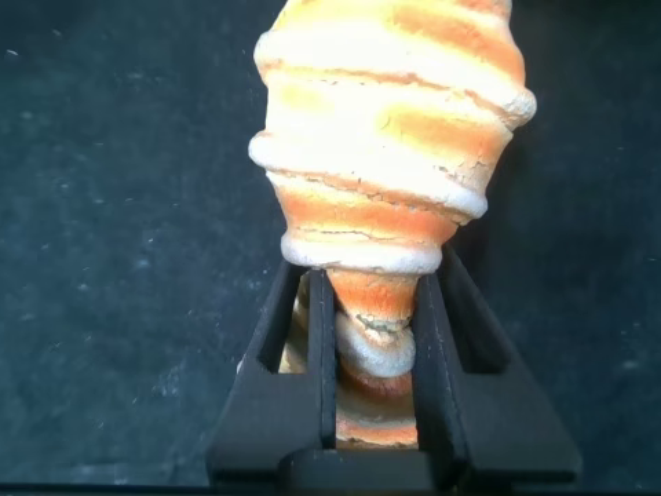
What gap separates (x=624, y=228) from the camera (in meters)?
0.140

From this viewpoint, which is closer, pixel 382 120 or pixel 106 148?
pixel 382 120

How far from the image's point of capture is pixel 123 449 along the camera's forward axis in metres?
0.163

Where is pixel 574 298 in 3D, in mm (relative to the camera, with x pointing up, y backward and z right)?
(-17, -146, 80)

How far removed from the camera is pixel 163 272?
0.145 meters

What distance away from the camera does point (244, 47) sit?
5.05 inches

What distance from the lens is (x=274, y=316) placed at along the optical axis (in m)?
0.091

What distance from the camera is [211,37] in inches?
5.03

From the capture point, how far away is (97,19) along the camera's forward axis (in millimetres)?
127

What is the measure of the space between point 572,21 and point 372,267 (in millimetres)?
97

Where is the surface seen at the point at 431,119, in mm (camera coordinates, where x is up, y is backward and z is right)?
(24, -85, 19)

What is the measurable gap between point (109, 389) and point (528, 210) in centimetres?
15.3

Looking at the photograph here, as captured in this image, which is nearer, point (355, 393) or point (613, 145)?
point (355, 393)

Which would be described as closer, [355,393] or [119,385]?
[355,393]

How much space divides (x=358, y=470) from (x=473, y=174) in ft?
0.200

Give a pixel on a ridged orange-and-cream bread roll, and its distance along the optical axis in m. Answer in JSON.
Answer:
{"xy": [391, 124], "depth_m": 0.085}

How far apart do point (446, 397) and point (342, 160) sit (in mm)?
46

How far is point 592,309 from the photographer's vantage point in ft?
0.481
